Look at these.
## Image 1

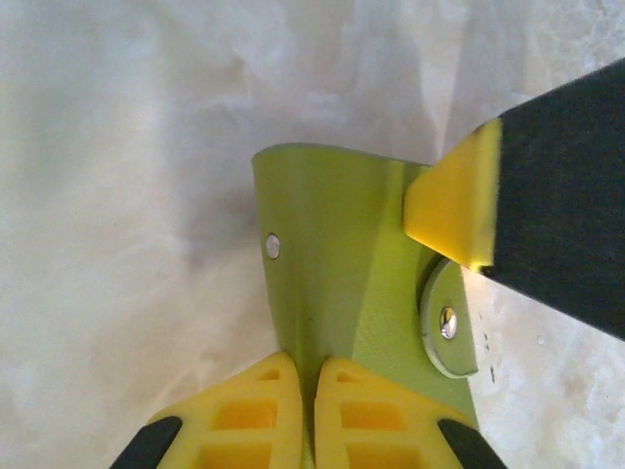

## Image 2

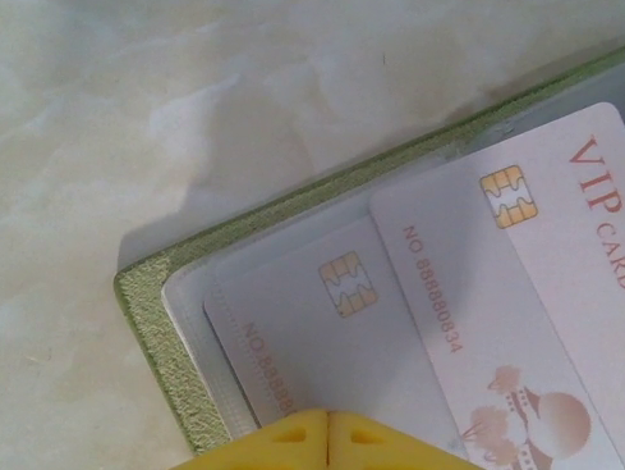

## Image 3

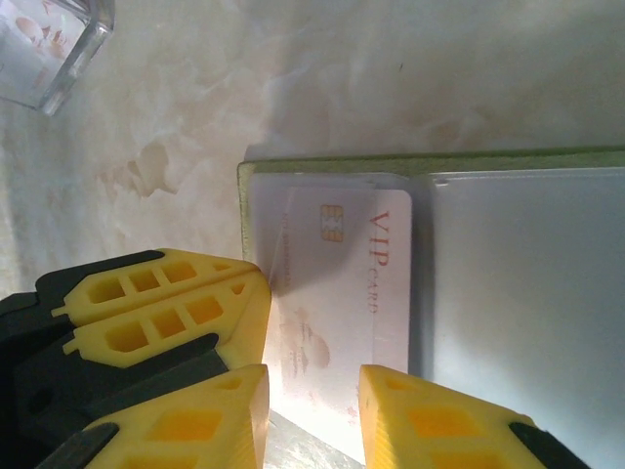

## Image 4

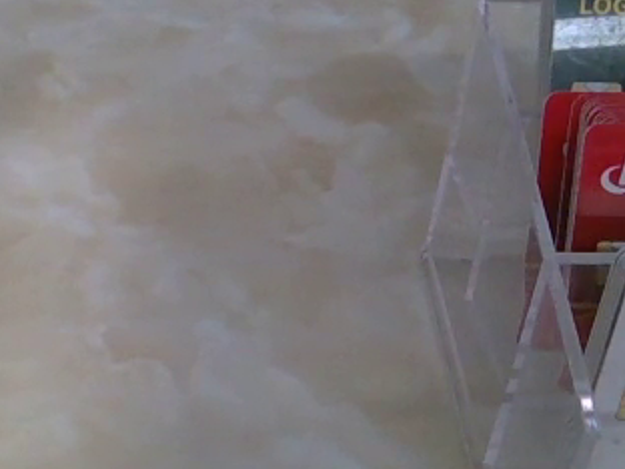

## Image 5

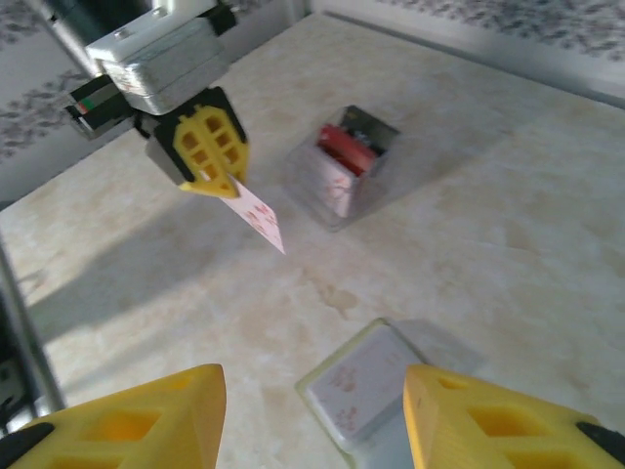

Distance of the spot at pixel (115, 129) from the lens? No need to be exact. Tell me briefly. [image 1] The spot at pixel (115, 129) sits about 10 cm away.
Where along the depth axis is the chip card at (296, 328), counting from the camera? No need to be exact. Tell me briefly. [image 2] It's about 10 cm away.
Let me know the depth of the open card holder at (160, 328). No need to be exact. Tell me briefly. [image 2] About 10 cm from the camera.
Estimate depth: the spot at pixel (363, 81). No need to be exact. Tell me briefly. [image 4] 26 cm from the camera.
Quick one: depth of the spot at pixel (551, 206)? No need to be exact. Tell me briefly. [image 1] About 7 cm from the camera.
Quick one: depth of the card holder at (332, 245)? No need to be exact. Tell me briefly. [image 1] Around 10 cm.
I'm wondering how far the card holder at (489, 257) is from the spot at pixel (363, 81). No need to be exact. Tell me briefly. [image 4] Close to 8 cm.
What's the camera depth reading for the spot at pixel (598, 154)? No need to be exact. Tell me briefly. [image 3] Roughly 8 cm from the viewpoint.
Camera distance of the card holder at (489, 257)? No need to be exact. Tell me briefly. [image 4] It's roughly 22 cm from the lens.
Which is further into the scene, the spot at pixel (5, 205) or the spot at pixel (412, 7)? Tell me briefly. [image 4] That's the spot at pixel (412, 7).
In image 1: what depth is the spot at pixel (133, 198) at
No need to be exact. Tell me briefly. Maybe 10 cm.
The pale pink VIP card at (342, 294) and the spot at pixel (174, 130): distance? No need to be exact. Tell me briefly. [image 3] It comes to 12 cm.
